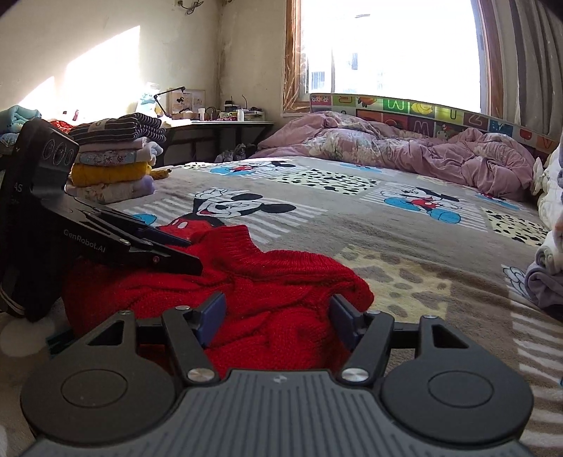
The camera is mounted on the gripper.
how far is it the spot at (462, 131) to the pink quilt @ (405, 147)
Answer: 44.7 cm.
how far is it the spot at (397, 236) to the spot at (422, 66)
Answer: 161.4 cm.
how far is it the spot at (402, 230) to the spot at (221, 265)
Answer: 31.1 cm.
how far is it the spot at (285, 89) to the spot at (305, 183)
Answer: 146.9 cm.
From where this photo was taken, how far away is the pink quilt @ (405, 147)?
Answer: 115.7 cm.
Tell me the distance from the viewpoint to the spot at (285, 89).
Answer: 179.4 cm.
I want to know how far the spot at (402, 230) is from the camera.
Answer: 38.5 cm.
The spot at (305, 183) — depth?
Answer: 71.6 cm.
